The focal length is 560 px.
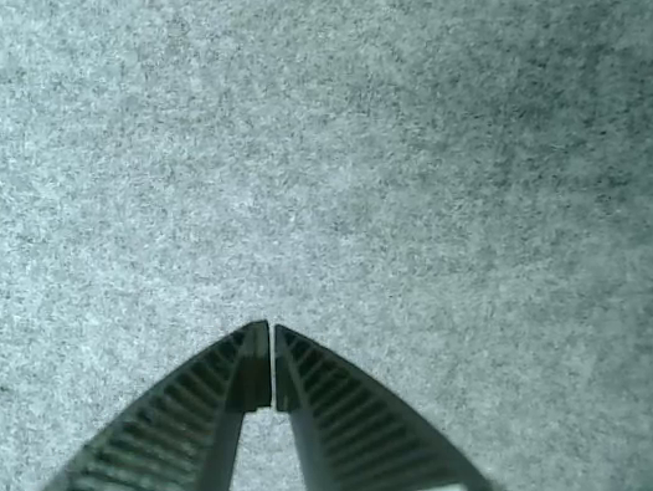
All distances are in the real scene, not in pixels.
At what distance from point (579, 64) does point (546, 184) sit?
0.048 metres

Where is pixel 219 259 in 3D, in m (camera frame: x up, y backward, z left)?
(-0.006, -0.258, 0.050)

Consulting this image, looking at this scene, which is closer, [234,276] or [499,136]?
[499,136]

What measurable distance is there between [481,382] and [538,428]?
0.031m

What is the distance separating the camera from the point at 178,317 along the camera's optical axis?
0.871ft

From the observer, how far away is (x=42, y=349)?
0.277 meters

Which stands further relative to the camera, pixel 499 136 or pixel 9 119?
pixel 9 119

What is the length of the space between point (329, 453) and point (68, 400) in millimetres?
234

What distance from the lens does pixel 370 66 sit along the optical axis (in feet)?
0.770

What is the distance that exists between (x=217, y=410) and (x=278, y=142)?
16.2cm

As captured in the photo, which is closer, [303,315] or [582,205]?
[582,205]

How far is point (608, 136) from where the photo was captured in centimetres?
22.8

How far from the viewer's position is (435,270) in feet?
0.805

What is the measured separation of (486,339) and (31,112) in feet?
0.761

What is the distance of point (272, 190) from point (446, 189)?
0.075m

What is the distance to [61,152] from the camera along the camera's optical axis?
0.850 feet

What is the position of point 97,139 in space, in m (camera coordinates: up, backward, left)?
(0.049, -0.256, 0.106)

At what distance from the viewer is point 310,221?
9.80 inches

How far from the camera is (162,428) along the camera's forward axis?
0.096 metres

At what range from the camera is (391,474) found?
0.087 metres

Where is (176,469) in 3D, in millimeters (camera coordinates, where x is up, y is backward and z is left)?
(-35, -86, 23)
